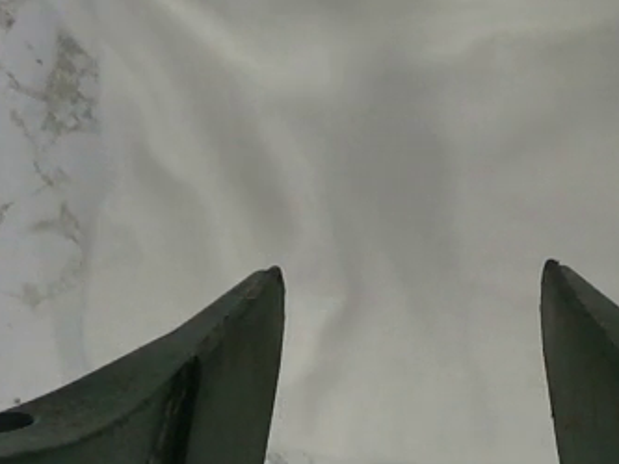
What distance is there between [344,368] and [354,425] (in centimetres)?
2.2

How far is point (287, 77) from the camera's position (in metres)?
0.23

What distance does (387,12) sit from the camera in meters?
0.23

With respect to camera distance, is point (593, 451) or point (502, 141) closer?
point (593, 451)

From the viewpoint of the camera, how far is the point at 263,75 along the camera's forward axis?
235 mm

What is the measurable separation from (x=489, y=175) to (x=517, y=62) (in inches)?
1.49

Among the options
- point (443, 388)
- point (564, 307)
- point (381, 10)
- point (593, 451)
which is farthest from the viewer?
point (443, 388)

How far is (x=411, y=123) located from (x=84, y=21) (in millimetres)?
108

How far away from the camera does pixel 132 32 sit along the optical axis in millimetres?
236

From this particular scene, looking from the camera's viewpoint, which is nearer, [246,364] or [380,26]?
[246,364]

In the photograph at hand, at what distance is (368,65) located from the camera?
0.756ft

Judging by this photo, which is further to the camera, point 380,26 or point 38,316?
point 38,316

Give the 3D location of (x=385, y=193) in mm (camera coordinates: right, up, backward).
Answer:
(25, 13, -239)

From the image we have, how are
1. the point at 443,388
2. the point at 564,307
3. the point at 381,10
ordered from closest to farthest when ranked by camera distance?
the point at 564,307 < the point at 381,10 < the point at 443,388

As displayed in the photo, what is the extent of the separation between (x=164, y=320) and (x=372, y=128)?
9.6cm

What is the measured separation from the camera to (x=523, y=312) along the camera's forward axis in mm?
243

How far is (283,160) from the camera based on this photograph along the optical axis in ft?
0.79

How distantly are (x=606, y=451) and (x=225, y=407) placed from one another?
0.175 ft

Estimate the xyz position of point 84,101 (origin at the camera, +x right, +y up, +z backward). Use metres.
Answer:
(-0.071, 0.042, -0.243)

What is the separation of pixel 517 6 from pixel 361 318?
0.12 m

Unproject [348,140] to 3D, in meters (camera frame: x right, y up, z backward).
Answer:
(0.013, 0.030, -0.237)

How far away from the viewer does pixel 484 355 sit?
0.25 meters

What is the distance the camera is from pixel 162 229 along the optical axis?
25.0 centimetres
